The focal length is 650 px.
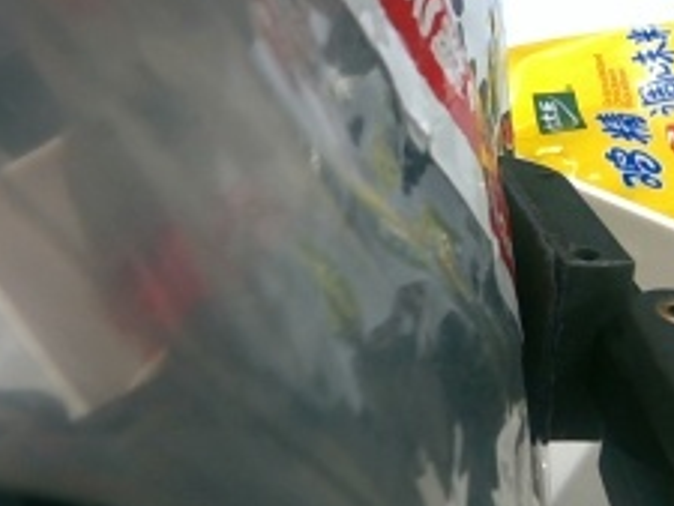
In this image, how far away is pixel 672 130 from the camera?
0.261m

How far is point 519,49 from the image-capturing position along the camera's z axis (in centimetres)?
31.8

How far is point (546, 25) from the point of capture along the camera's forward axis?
1.192 ft

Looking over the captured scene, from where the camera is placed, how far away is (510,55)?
1.037 ft

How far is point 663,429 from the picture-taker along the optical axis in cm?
6.2

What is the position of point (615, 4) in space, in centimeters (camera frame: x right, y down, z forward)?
(16.3, -14.5, 36.5)

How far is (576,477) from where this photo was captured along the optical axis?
0.597 ft

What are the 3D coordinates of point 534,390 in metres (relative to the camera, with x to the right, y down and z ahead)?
(0.027, 0.019, 0.086)

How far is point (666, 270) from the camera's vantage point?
17.9cm

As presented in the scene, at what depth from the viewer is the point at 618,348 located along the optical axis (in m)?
0.075

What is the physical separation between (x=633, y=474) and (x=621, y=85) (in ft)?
0.824

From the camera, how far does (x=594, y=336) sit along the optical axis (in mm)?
81

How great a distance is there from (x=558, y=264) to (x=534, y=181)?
2.6 cm

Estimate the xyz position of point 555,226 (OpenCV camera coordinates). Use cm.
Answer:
(3.0, -0.4, 8.8)
